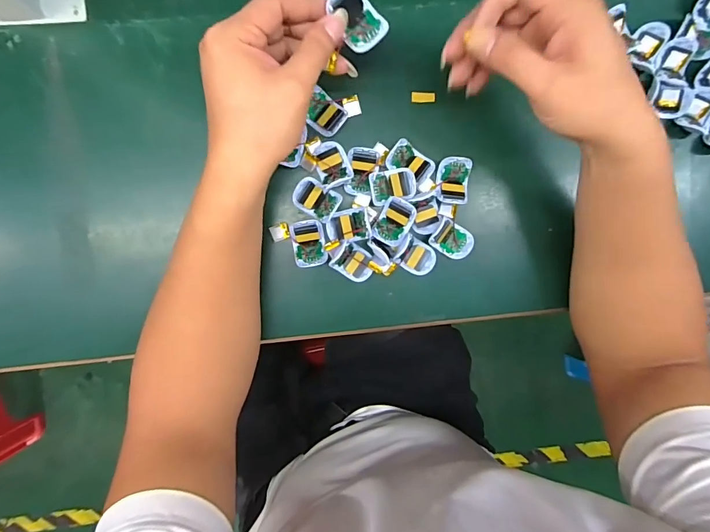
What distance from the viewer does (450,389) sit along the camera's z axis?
0.520 m

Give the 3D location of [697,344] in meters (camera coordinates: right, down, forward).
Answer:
(0.288, 0.066, 0.340)

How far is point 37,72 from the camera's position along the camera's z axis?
1.128 feet

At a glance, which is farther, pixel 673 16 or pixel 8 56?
pixel 673 16

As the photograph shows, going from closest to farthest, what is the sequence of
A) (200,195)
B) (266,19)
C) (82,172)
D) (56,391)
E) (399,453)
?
(266,19)
(200,195)
(82,172)
(399,453)
(56,391)

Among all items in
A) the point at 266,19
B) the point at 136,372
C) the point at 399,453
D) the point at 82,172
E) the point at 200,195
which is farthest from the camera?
the point at 399,453

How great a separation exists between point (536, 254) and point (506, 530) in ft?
0.816

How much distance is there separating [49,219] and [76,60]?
0.142 meters

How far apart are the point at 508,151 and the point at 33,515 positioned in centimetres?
155.1

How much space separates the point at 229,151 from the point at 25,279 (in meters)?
0.254

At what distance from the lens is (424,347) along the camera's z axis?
20.89 inches

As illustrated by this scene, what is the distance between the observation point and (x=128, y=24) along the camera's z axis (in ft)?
1.138

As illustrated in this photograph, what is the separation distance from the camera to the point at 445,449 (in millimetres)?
418

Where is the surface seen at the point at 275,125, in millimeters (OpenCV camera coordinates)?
(-51, -91, 259)

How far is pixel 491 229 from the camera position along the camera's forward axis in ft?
1.374

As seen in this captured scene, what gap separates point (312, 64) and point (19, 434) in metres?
1.305

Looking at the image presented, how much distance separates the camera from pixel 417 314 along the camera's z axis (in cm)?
40.7

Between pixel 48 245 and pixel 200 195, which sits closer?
pixel 200 195

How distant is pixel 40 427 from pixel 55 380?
14.3 cm

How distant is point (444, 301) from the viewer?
41.4 cm

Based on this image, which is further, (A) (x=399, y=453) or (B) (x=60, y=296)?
(A) (x=399, y=453)

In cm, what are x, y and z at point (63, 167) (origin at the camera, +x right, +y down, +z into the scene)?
(-26.0, -8.8, 35.7)

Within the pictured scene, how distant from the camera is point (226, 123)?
0.866ft
